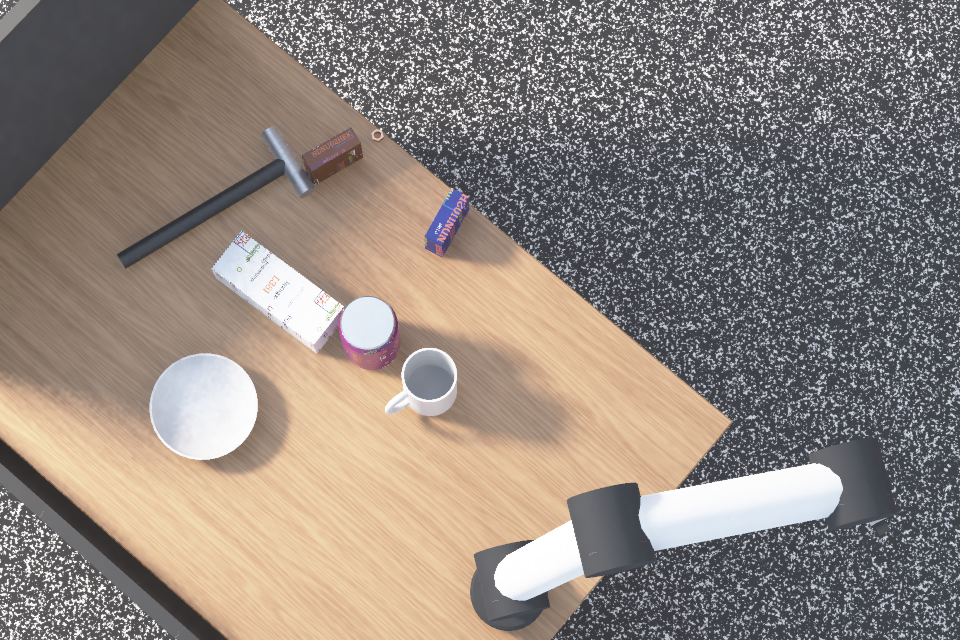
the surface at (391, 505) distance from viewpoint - 2.8 m
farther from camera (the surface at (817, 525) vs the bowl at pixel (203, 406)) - the surface at (817, 525)
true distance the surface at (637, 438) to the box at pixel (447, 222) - 0.4 m
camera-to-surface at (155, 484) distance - 2.8 m
